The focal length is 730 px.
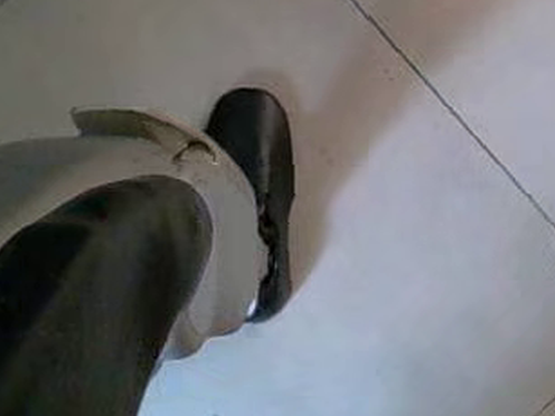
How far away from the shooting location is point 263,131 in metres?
0.59

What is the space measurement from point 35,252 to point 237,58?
558mm

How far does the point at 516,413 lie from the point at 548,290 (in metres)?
0.12

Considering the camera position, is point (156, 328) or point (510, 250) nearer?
point (156, 328)

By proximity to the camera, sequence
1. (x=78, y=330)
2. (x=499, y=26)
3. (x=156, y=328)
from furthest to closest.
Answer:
(x=499, y=26) → (x=156, y=328) → (x=78, y=330)

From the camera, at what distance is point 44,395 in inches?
2.71

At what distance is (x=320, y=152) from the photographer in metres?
0.63

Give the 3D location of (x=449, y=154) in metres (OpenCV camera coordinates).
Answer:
(0.148, -0.045, 0.616)

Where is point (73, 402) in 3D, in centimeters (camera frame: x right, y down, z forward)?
(-1.9, 1.8, 7.5)

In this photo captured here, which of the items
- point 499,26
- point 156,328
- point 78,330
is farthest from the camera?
point 499,26

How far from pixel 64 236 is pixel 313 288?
1.913 feet

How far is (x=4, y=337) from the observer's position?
6.7cm

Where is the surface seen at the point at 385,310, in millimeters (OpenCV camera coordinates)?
(96, 90, 650)

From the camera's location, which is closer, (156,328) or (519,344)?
(156,328)

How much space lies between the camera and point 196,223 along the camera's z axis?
0.362 feet

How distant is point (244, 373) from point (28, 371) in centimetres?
62.7

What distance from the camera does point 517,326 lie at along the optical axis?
2.109 feet

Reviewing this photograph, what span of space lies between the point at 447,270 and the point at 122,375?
0.57 m

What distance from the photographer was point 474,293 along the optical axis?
635 millimetres

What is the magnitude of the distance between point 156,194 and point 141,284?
1.4 cm

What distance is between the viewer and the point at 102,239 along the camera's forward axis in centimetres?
8.1

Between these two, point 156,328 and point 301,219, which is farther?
point 301,219

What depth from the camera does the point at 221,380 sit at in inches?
26.87
